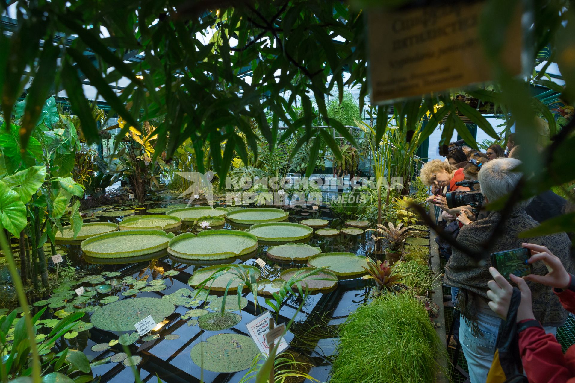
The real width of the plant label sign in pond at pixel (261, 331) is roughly twenty-one centimetres.
